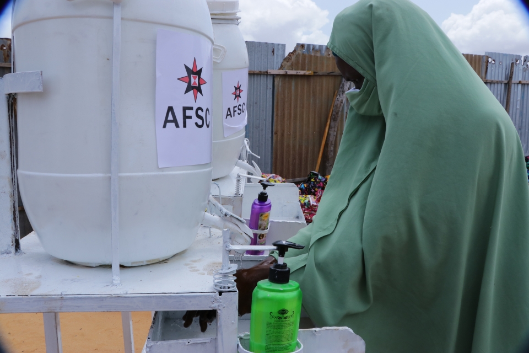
What does the purple soap bottle @ (260, 218) measure across? Answer in a sentence.
Answer: I'd put it at 6 cm.
Determine the length of the purple soap bottle @ (260, 218). Answer in a sentence.
Answer: I'd put the purple soap bottle @ (260, 218) at 23 cm.
Whats the length of the white label sticker @ (183, 99)
Answer in a sentence.
Answer: It's 28 cm long.
So how far away from us is the purple soap bottle @ (260, 218) in this picture? Answer in a sentence.
Answer: It's roughly 180 cm from the lens.
